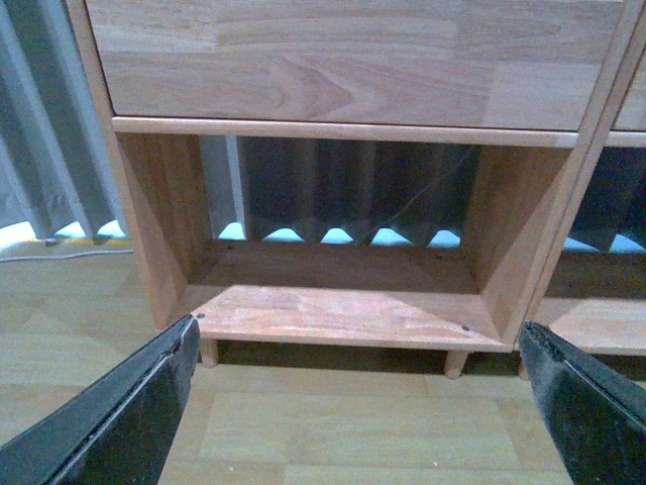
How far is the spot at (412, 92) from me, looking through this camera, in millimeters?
about 411 mm
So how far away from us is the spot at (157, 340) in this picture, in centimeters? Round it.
about 9 cm
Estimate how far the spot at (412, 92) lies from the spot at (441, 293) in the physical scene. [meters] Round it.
about 0.43 m
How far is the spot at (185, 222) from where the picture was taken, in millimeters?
about 705 mm
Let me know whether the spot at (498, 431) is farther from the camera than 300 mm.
yes
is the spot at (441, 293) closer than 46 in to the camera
yes
